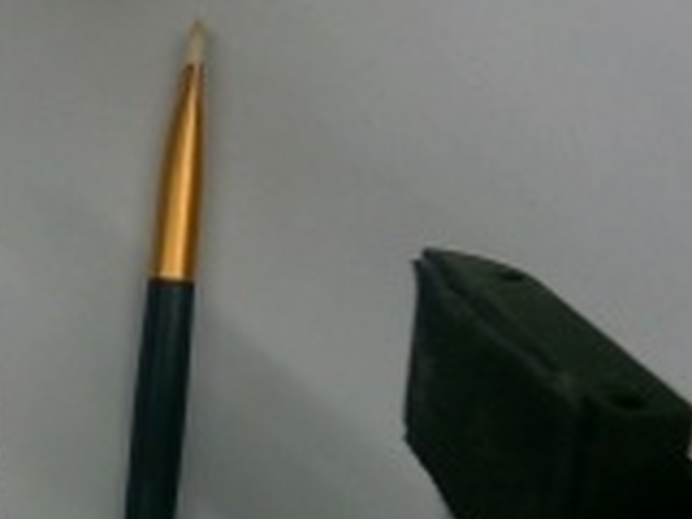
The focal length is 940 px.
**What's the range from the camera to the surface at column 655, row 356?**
0.172 m

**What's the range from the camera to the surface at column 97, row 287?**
0.146 m

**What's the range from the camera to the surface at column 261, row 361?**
0.152 m

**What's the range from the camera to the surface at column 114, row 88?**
0.152 m

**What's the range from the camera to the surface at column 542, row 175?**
0.171 m

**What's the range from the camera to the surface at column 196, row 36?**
0.154 m

